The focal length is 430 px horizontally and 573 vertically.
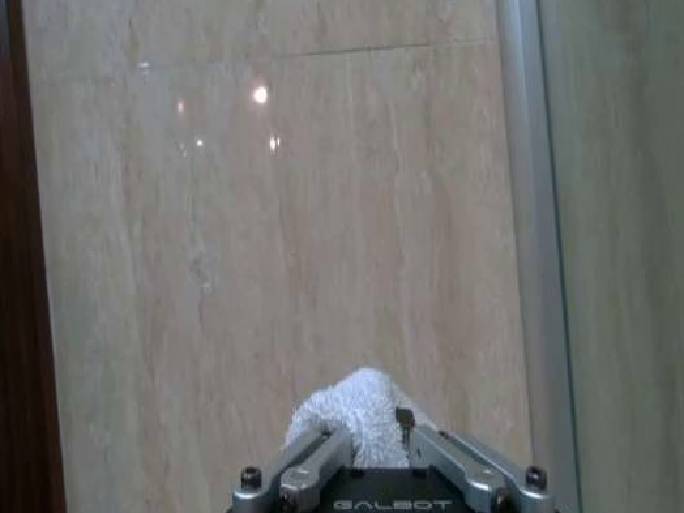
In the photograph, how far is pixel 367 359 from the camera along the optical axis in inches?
16.72

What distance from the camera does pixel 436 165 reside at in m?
0.439

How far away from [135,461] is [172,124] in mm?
252

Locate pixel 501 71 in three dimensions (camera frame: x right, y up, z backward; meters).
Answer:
(0.170, 0.147, -0.447)

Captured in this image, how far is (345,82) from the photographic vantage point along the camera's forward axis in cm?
44.1

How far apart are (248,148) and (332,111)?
0.089 m

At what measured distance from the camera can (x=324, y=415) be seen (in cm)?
17.3

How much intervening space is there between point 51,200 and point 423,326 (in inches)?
14.96

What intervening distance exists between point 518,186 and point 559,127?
0.056 metres

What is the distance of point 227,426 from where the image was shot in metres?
0.418

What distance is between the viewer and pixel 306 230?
431mm

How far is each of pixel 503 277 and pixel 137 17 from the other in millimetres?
420

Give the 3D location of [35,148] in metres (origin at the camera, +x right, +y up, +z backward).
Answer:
(-0.299, 0.079, -0.427)

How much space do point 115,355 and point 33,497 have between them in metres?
0.118

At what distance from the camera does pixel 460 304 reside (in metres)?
0.431

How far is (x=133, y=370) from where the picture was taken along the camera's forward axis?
0.419 meters

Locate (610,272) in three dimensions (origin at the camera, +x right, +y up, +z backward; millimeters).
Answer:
(270, -12, -413)

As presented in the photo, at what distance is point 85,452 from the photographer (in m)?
0.413
